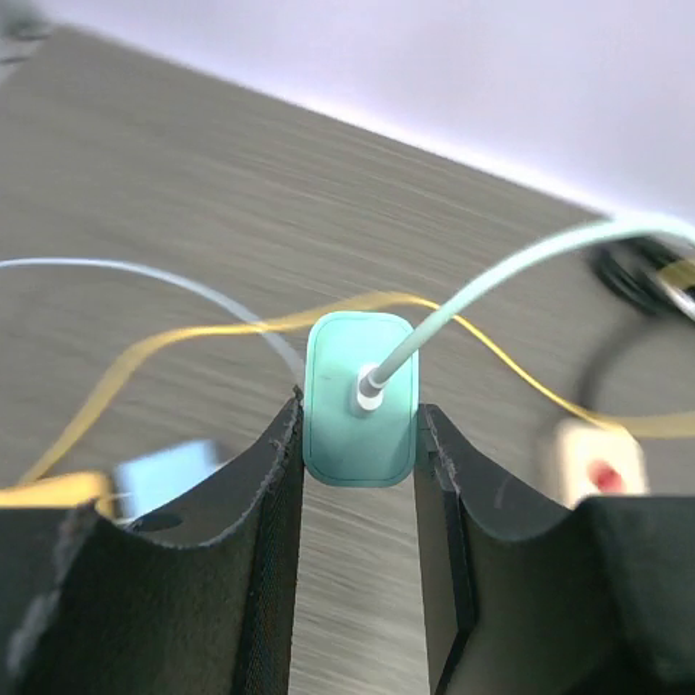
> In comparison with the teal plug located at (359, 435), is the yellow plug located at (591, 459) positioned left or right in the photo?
right
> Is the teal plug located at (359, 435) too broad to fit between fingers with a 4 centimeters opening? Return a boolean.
false
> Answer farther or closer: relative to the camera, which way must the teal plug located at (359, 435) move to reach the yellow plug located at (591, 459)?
farther
